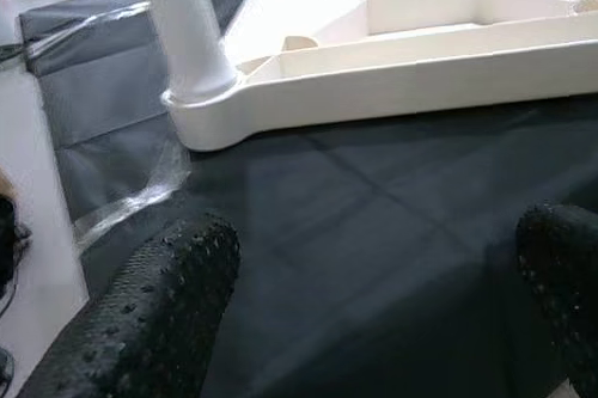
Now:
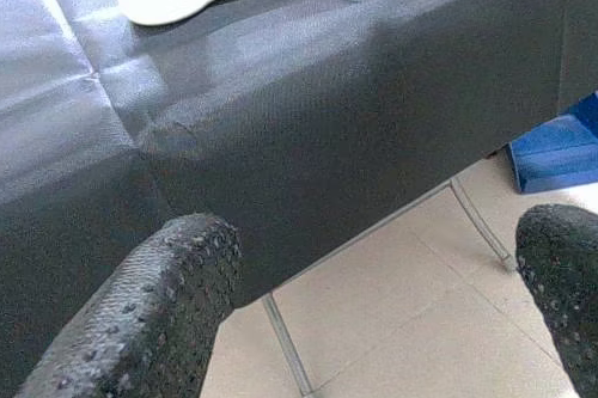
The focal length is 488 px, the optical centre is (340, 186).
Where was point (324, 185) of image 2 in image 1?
out of view
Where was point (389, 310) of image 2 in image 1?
out of view
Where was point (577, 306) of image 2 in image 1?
on the gripper
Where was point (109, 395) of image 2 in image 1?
on the gripper
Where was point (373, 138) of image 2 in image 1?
out of view
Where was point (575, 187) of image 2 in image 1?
out of view
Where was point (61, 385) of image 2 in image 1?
on the gripper
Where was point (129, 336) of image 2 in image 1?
on the gripper
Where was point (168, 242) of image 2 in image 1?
on the gripper
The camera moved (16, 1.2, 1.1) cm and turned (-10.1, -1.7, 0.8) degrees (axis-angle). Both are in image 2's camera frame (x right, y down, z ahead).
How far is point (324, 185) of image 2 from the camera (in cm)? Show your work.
Same point in image 1: out of view, so can't triangulate
Depth by eye ≈ 25.7 cm
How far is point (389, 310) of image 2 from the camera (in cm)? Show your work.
Same point in image 1: out of view, so can't triangulate
Depth by eye ≈ 94.6 cm
